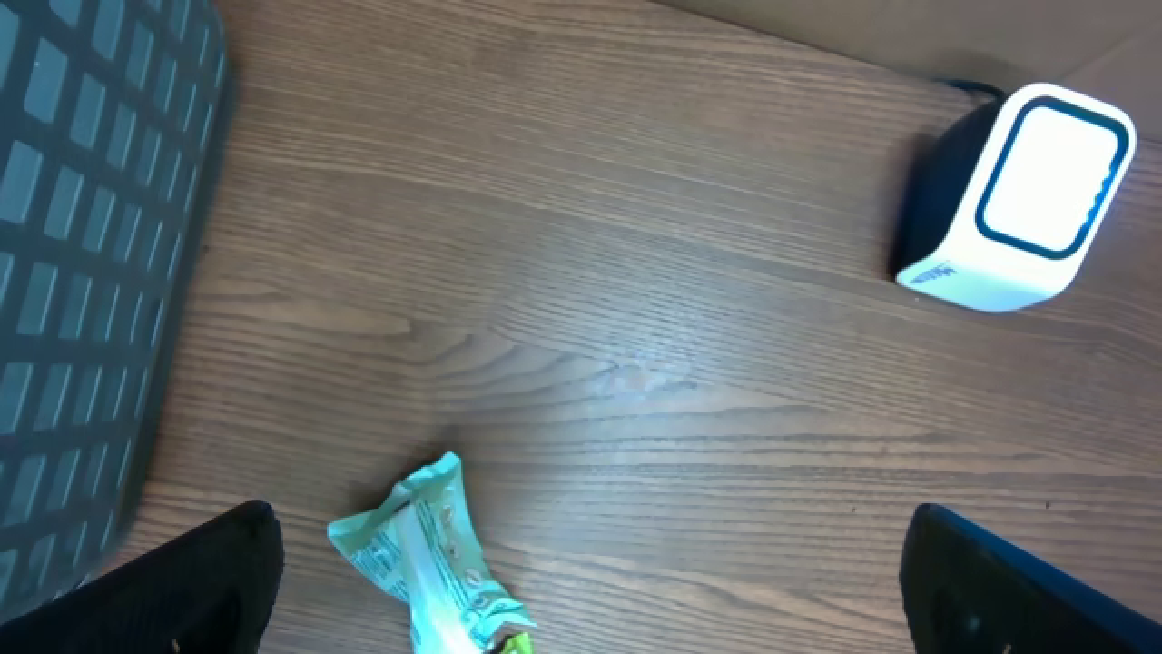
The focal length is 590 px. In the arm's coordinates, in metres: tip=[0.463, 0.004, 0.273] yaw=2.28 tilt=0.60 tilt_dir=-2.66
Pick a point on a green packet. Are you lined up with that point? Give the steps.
Green packet: at (409, 544)
Where the gripper would land if it went straight down: (515, 438)
Offset right in the picture ≈ -0.057 m
Offset up in the picture ≈ -0.053 m
Picture right, in the arm's axes = (cos(yaw), sin(yaw)) = (cos(2.28), sin(2.28)) = (-0.651, 0.759)
Picture up, in the arm's axes = (-sin(yaw), cos(yaw)) = (-0.759, -0.651)
Move = offset right * picture right + offset up * picture up = -0.057 * (-0.651, 0.759) + (-0.053) * (-0.759, -0.651) = (0.077, -0.009) m
New position = tip + move = (0.463, 0.004) + (0.077, -0.009) = (0.540, -0.005) m
Distance to move = sqrt(0.077^2 + (-0.009)^2) = 0.078 m
Lined up (within 0.02 m)? 0.078 >= 0.02, so no
